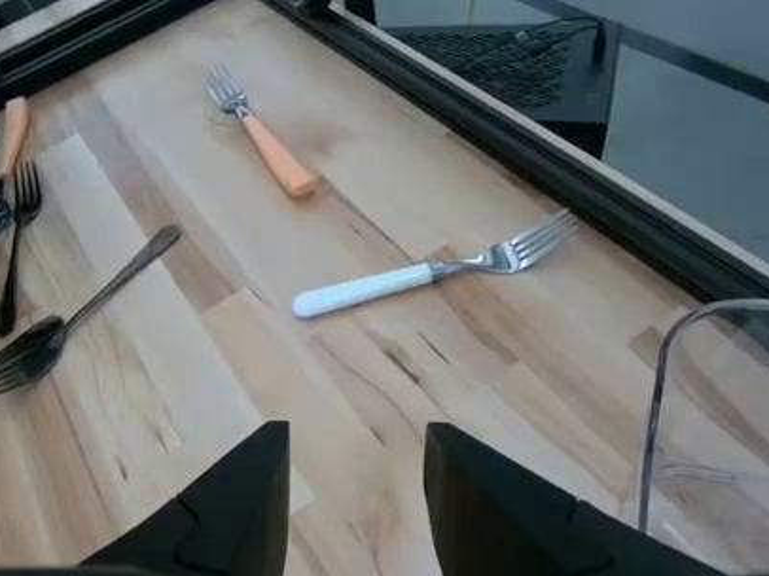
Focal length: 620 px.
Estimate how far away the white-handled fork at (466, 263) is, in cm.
37.8
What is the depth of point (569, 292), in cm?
34.9
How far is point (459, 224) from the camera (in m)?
0.396
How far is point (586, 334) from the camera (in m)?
0.332
